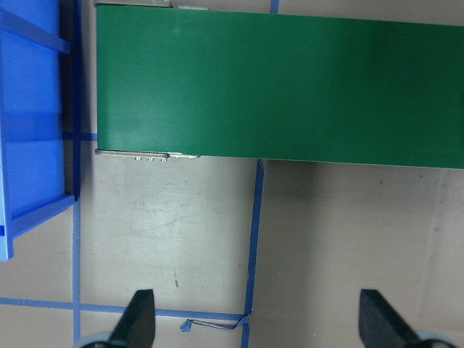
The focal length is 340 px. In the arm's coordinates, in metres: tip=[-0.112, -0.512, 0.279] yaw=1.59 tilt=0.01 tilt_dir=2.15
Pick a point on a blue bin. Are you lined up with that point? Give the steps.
Blue bin: pixel (32, 197)
Spot straight below the gripper: (243, 195)
Gap right in the picture ≈ -0.230 m
Gap up in the picture ≈ 0.015 m
Picture right, in the arm's axes = (cos(yaw), sin(yaw)) = (cos(1.59), sin(1.59)) = (-0.019, 1.000)
Picture up, in the arm's axes = (-sin(yaw), cos(yaw)) = (-1.000, -0.019)
Move = gap right · picture right + gap up · picture up = -0.230 · (-0.019, 1.000) + 0.015 · (-1.000, -0.019) = (-0.011, -0.230) m
Goal = tip + move = (-0.112, -0.512) + (-0.011, -0.230) = (-0.123, -0.742) m
Length of the move = √((-0.011)² + (-0.230)²) = 0.230 m
Lined up (within 0.02 m)? 0.230 ≥ 0.02, so no
